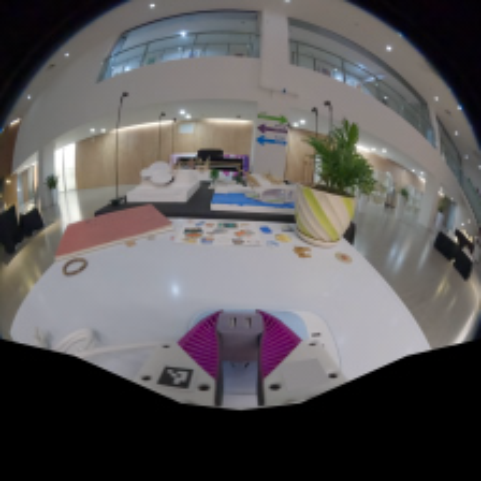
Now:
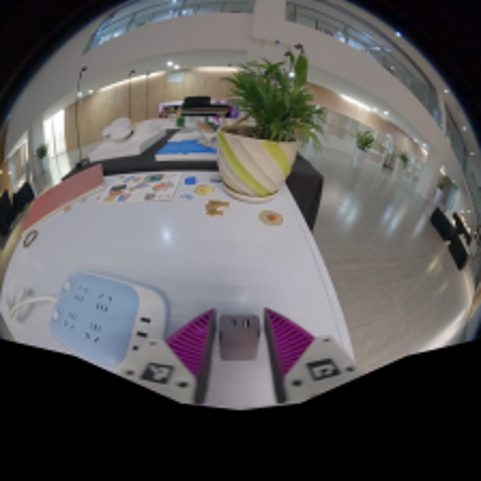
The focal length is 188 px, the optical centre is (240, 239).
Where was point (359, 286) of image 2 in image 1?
hidden
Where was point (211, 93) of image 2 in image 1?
[222, 146]
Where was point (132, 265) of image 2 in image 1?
[263, 299]
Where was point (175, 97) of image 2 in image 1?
[186, 149]
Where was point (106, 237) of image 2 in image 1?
[213, 275]
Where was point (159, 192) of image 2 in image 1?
[245, 238]
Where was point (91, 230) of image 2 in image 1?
[186, 268]
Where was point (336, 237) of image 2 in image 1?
hidden
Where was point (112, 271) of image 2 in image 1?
[245, 306]
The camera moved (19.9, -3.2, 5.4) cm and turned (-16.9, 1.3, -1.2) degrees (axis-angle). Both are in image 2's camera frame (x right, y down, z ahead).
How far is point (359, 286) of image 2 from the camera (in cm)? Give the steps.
Same point in image 1: hidden, so can't triangulate
Depth by eye ≈ 126.1 cm
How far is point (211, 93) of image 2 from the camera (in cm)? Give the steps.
Same point in image 1: (222, 146)
Lens distortion: too large to triangulate
Depth by eye ≈ 396.6 cm
